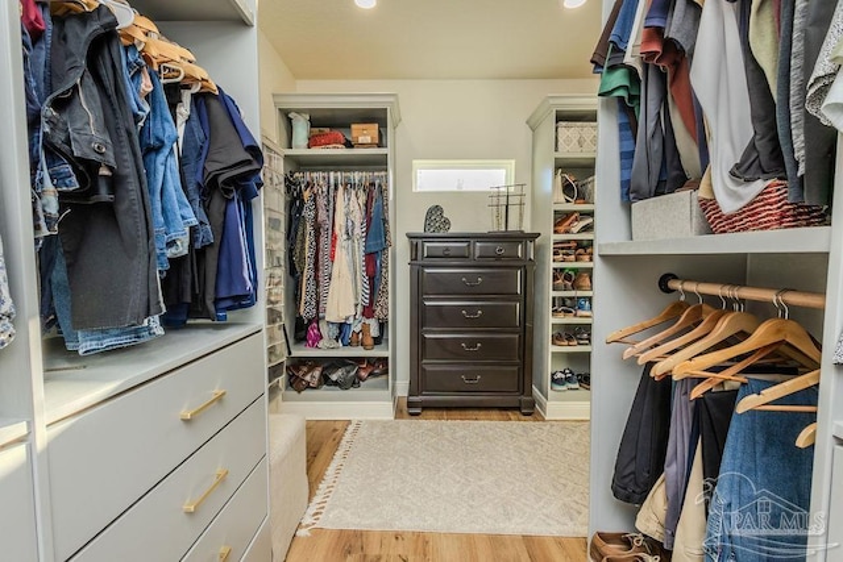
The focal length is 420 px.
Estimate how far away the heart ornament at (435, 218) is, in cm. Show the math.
Edge pixels: (436, 204), (436, 233)
Actual size across the line of sight: about 20.3 cm
Size in pixels = 233 - 204 = 29 px
Distance from the camera = focal length * actual size / size in pixels = 420 * 20.3 / 29 = 294.0 cm
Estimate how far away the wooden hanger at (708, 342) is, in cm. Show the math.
Edge pixels: (650, 372), (756, 318)
Actual size across the line of sight: about 29.4 cm
Size in pixels = sqrt((756 - 650)^2 + (372 - 318)^2) = 119 px
Distance from the camera = focal length * actual size / size in pixels = 420 * 29.4 / 119 = 103.8 cm
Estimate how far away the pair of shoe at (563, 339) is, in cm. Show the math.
Edge pixels: (551, 340), (577, 340)
Actual size across the line of sight: about 17.9 cm
Size in pixels = 577 - 551 = 26 px
Distance from the camera = focal length * actual size / size in pixels = 420 * 17.9 / 26 = 289.2 cm
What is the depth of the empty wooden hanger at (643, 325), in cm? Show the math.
Edge pixels: (607, 343), (688, 303)
Actual size across the line of sight: about 27.6 cm
Size in pixels = sqrt((688 - 607)^2 + (343 - 303)^2) = 90 px
Distance from the camera = focal length * actual size / size in pixels = 420 * 27.6 / 90 = 128.8 cm
